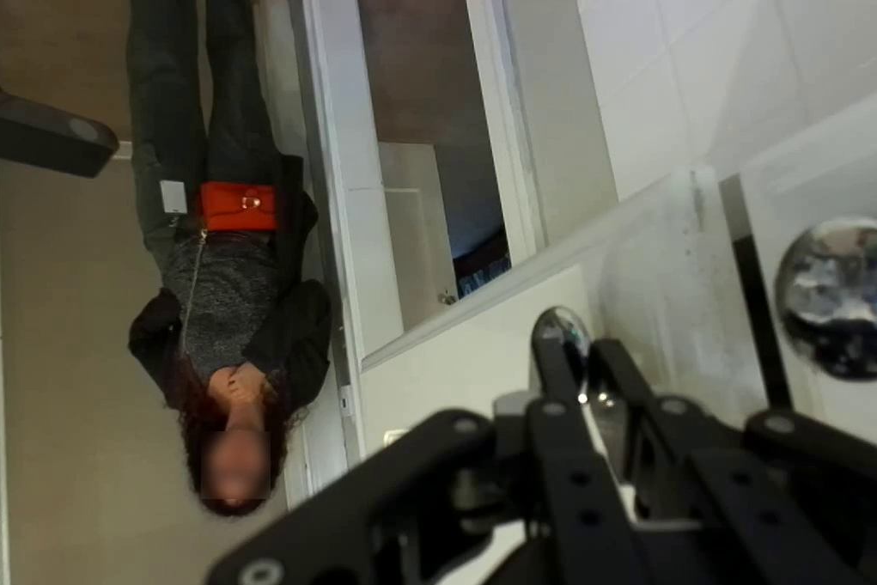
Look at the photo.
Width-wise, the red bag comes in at 12 cm.
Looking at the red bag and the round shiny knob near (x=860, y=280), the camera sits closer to the round shiny knob.
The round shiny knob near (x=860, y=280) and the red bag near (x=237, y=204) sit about 168 cm from each other.
